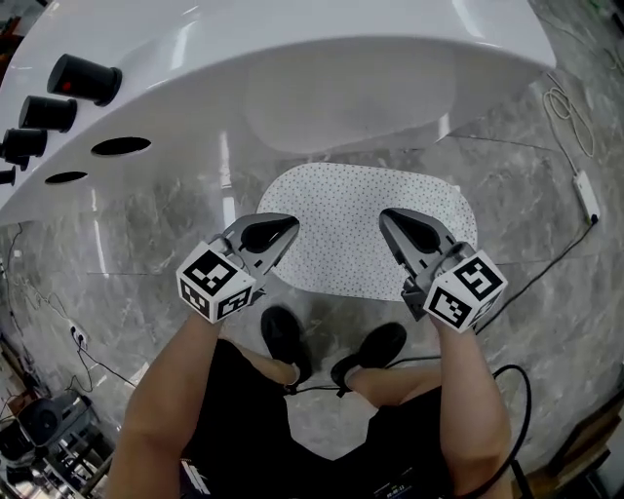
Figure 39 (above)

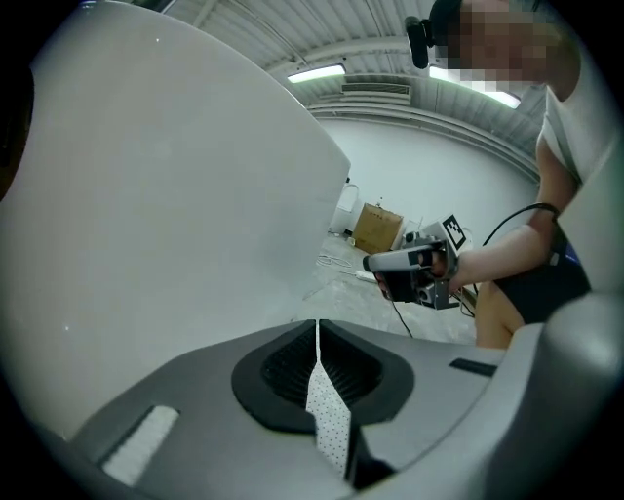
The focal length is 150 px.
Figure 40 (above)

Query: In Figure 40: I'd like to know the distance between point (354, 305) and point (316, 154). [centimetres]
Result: 71.6 cm or so.
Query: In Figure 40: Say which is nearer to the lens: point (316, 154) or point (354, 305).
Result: Point (316, 154) is nearer the lens.
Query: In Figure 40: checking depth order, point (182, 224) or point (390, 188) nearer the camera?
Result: Closer: point (182, 224)
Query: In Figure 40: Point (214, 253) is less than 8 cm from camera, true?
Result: no
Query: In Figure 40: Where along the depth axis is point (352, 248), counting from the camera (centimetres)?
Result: 195.6 cm from the camera.
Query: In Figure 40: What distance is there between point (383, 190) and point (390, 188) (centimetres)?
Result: Roughly 13.0 cm in a straight line.
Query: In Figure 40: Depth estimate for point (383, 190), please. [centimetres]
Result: Around 250.5 cm.
